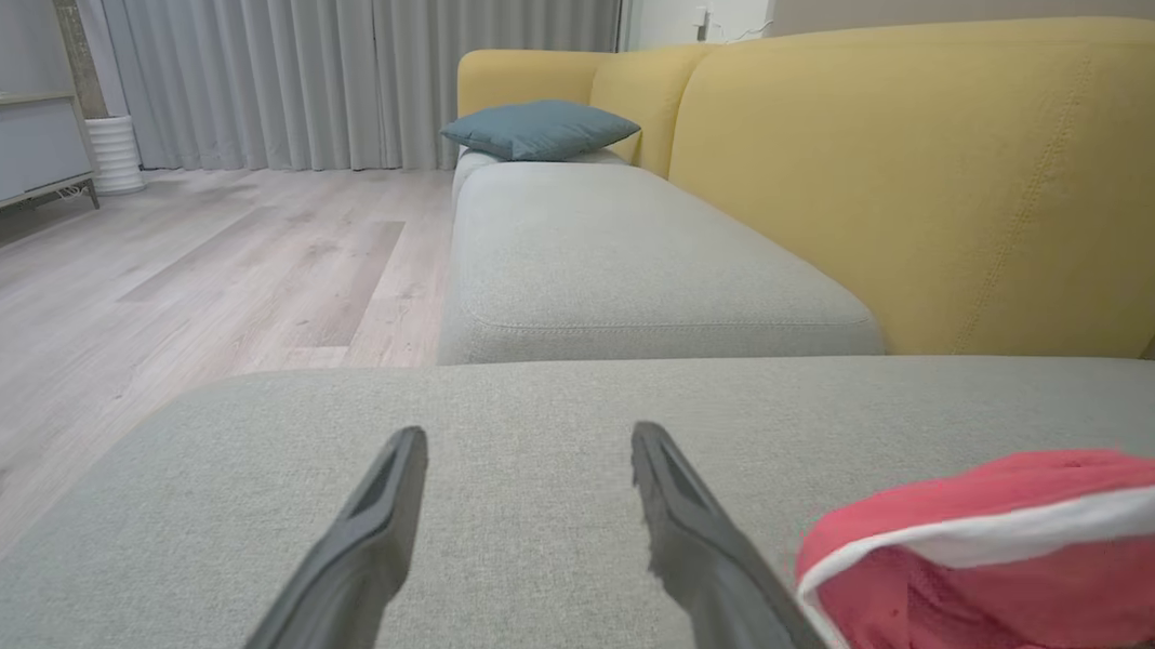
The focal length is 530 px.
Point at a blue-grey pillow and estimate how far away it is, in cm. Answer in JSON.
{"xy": [536, 128], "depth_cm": 156.8}
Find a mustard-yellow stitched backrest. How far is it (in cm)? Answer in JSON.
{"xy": [916, 164], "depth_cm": 65.5}
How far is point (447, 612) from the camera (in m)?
0.235
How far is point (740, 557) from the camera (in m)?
0.073
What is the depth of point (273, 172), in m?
3.307
